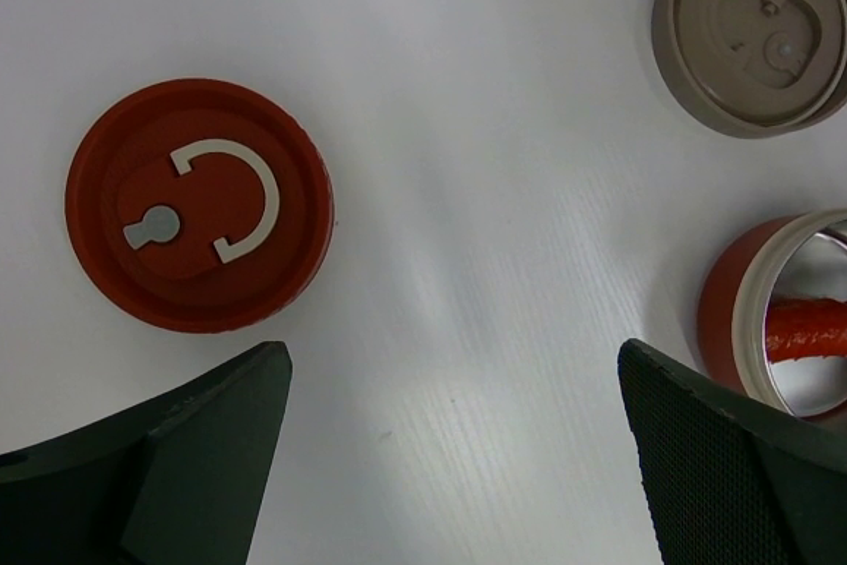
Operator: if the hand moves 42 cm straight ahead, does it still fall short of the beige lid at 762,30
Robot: No
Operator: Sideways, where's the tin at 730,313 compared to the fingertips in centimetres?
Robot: Right: 13.3 cm
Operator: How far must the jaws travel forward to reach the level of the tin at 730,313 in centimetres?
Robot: 8.1 cm
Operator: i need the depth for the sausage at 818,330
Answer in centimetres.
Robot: 27.4 cm
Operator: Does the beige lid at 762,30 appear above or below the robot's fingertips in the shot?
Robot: Above
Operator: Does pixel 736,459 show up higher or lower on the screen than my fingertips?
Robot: Lower
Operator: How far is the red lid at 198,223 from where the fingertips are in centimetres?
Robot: 16.0 cm
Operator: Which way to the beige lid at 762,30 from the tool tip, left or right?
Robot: Right
